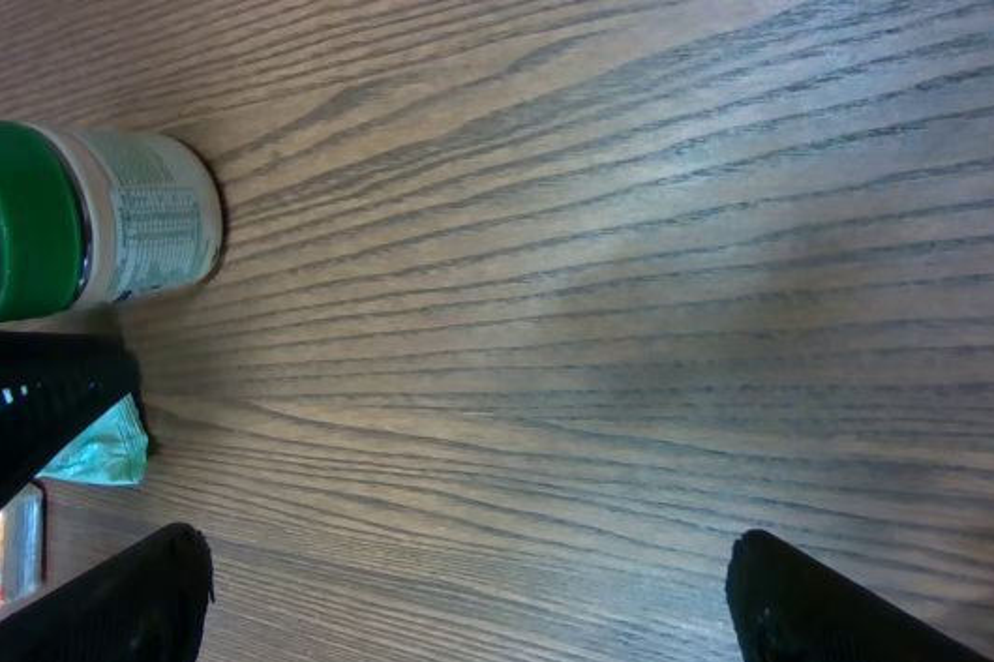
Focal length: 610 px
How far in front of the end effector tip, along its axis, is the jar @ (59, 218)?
11.4 cm from the fingertips.
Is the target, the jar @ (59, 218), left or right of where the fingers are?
The answer is left.
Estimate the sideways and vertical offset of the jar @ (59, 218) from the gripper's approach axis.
You'd move 13.0 cm to the left and 2.6 cm up.
